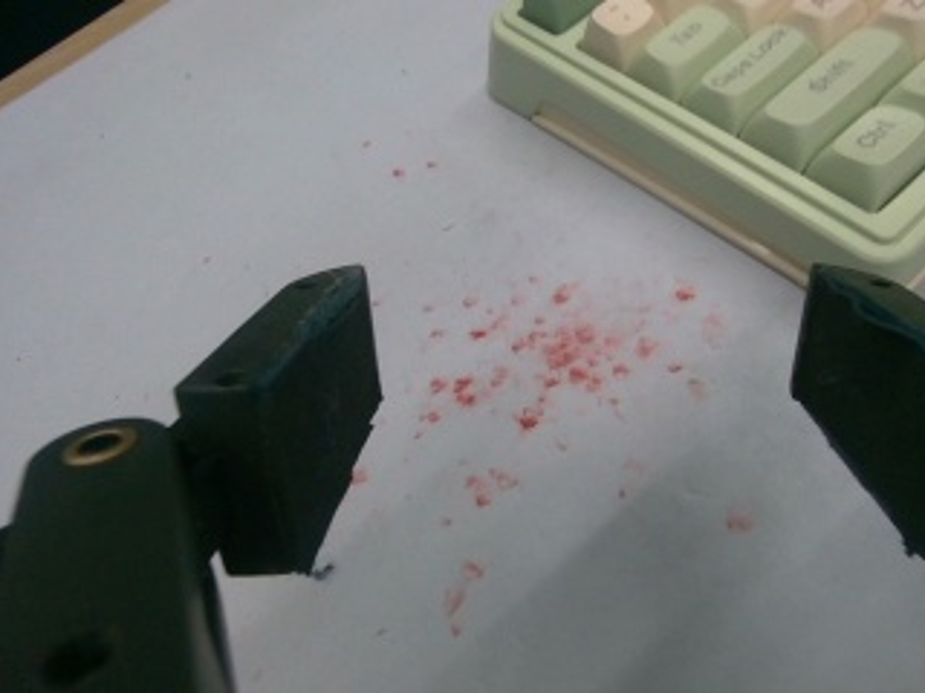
What's the range from the camera to the Ctrl key located at (885, 148) in cm?
Answer: 13.1
How wide is the Ctrl key located at (885, 148), so I know how far to open the claw in cm?
Answer: 1.7
Need the Ctrl key located at (885, 148)'s length. (in cm)
Answer: 2.3
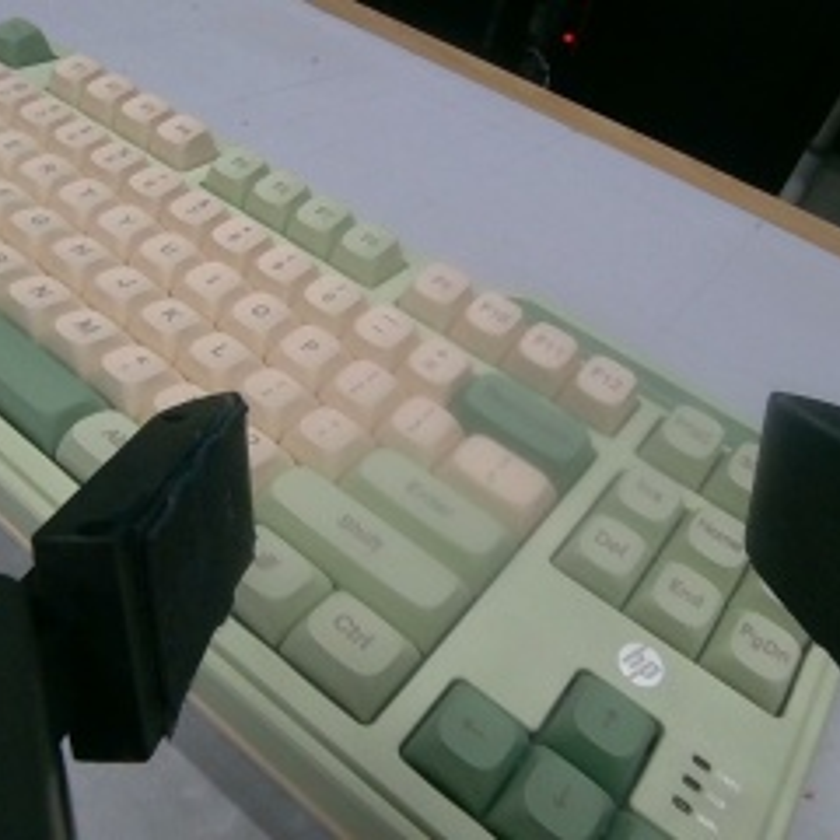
What's the range from the camera to the green spacebar in cm?
Answer: 17.8
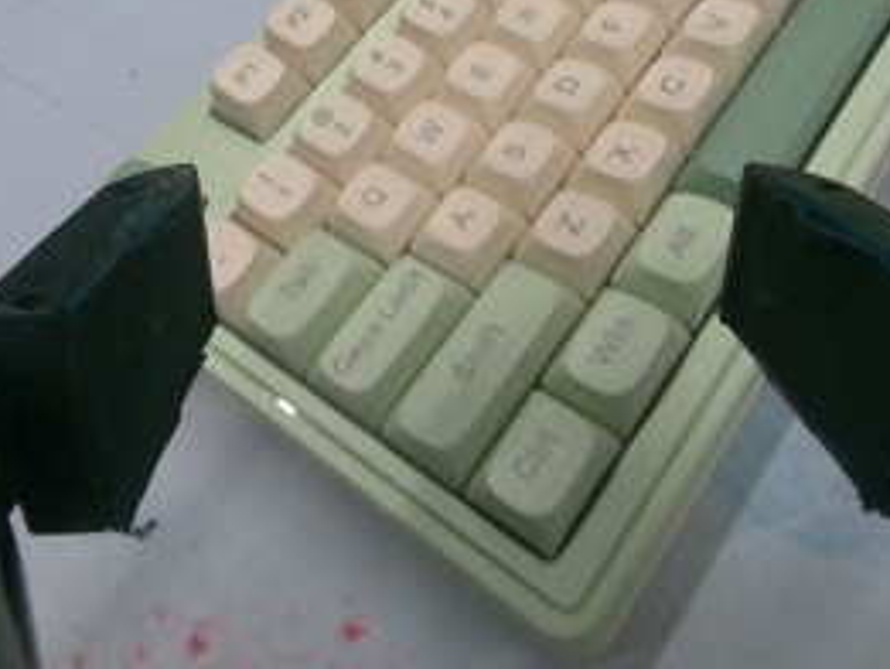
What's the range from the camera to the Ctrl key located at (554, 455) in cm?
Answer: 11.9
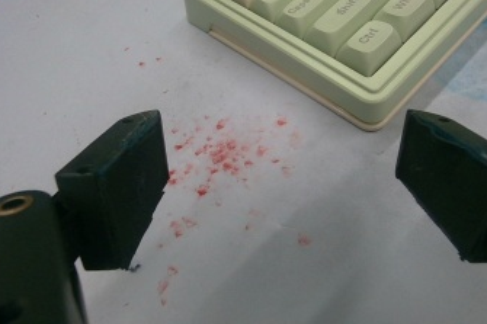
What's the range from the camera to the keyboard in cm?
Answer: 13.2
